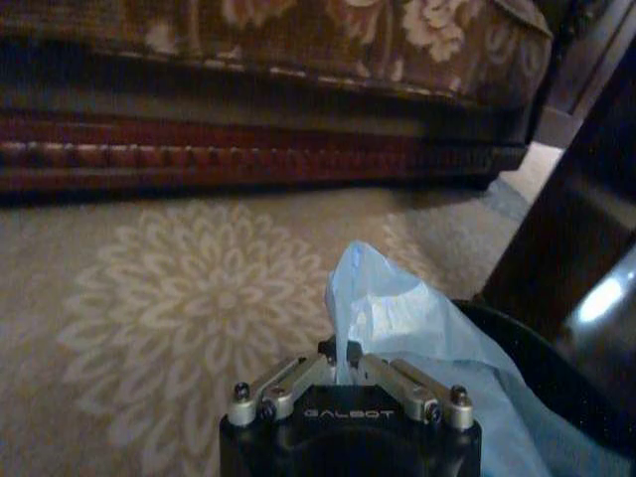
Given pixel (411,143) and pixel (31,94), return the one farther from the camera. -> pixel (411,143)
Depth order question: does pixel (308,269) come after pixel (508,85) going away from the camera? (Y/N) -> N
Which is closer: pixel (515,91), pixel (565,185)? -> pixel (565,185)
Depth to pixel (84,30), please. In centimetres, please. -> about 34.8 centimeters
